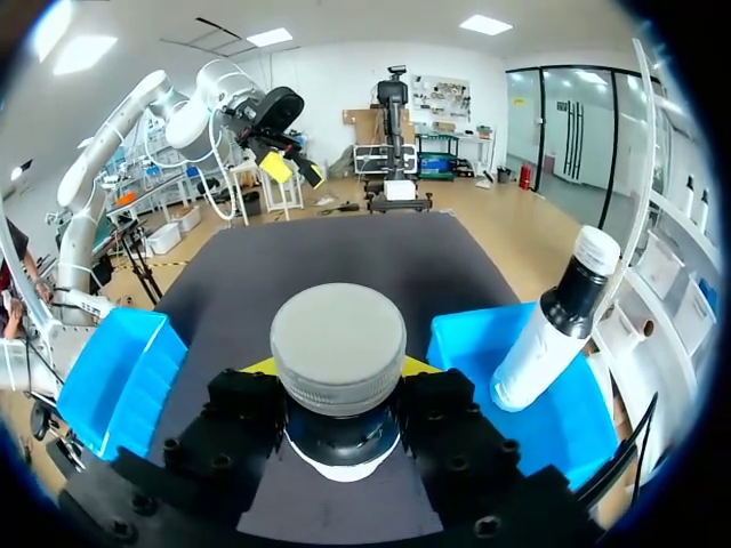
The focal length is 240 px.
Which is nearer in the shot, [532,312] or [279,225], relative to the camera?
[532,312]

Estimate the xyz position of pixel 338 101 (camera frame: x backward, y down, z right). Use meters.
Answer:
(-3.247, -2.702, -0.217)

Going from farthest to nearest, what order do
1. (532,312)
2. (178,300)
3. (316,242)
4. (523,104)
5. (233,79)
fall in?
(523,104) → (316,242) → (178,300) → (233,79) → (532,312)

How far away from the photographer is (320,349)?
58 millimetres

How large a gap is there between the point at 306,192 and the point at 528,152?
12.502 ft

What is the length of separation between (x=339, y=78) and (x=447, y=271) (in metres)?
4.025

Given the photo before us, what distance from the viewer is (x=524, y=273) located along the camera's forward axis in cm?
153.5

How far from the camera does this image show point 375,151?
311.5 cm

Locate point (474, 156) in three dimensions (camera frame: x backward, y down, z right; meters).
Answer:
(-3.685, -2.024, 2.242)

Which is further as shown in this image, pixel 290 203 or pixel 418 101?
pixel 418 101

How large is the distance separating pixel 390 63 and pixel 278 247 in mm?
4065

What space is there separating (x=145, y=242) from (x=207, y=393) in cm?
289.2

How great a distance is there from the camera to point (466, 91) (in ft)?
9.942

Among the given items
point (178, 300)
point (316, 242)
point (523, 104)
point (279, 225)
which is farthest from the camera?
point (523, 104)

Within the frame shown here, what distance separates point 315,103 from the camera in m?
3.256

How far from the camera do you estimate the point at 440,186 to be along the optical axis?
124.82 inches

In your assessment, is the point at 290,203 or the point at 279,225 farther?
the point at 290,203

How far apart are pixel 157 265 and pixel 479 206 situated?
3719 millimetres

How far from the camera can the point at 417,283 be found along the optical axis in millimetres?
394

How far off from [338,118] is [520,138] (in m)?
3.248

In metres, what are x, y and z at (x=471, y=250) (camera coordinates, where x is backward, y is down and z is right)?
(-0.463, -0.035, 0.249)

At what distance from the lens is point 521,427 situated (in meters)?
0.170

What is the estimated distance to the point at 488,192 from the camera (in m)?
2.952
